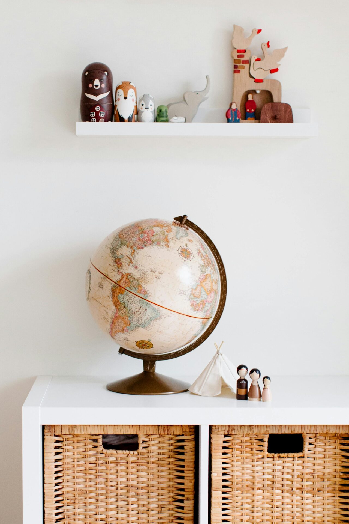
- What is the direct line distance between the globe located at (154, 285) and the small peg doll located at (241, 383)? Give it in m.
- approx 0.29 m
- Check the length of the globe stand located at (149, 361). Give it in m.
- Approximately 0.37 m.
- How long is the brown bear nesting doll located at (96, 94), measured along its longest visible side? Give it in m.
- I'd put the brown bear nesting doll located at (96, 94) at 0.14 m.
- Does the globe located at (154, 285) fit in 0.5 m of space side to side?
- Yes
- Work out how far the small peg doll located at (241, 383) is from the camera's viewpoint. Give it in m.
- I'd estimate 1.62 m.
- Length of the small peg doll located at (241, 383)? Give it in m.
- I'd guess 0.08 m.
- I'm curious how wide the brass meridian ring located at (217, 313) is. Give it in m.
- 0.25 m wide.
